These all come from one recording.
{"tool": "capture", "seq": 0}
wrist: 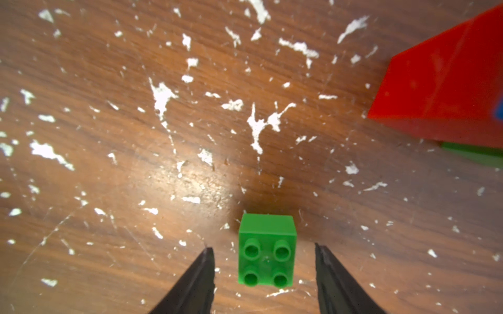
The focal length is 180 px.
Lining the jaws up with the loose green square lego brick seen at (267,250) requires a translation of 0.3 cm right and 0.4 cm up.
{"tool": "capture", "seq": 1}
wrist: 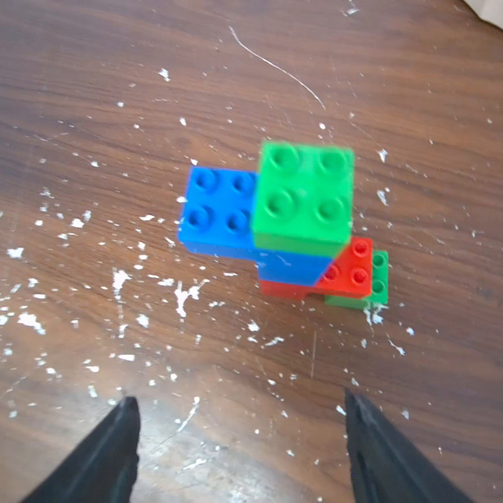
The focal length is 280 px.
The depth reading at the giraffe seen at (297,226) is 9.4 cm.
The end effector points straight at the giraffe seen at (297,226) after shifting 2.0 cm right and 5.3 cm up.
